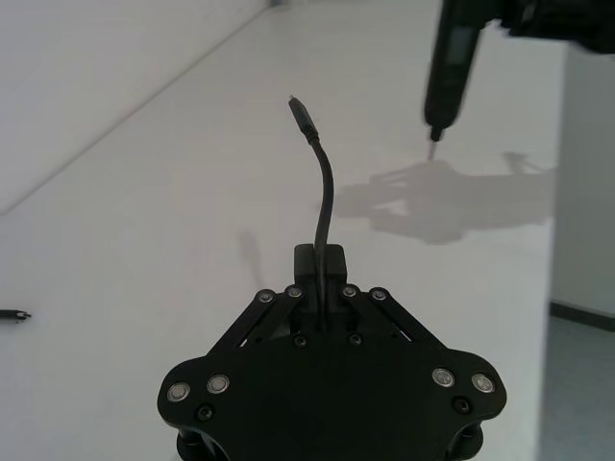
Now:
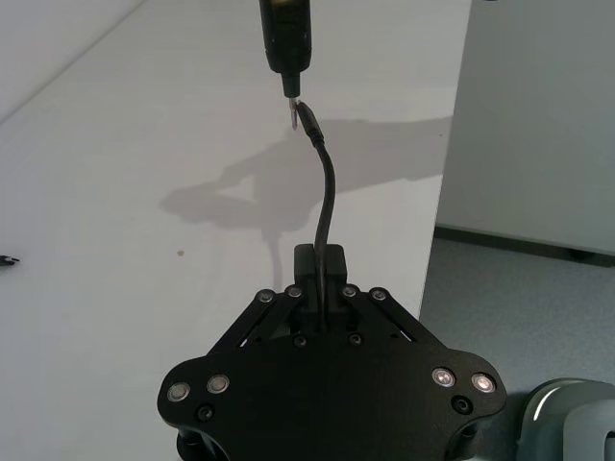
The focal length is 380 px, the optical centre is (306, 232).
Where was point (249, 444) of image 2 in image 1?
on the gripper
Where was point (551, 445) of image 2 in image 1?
out of view
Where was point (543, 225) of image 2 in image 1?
out of view
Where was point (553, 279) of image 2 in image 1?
out of view
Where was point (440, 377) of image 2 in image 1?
on the gripper
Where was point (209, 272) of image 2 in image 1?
hidden
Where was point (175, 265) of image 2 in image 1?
hidden
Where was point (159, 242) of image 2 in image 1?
[221, 320]
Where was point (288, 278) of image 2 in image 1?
hidden
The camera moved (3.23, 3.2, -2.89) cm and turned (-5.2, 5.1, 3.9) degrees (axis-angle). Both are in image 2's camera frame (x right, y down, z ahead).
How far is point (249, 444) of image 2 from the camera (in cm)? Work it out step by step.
Match in image 1: it moves with the camera, so can't triangulate
Depth by eye ≈ 8.6 cm
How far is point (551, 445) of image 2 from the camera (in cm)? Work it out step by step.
Match in image 1: out of view, so can't triangulate
Depth by eye ≈ 67.3 cm
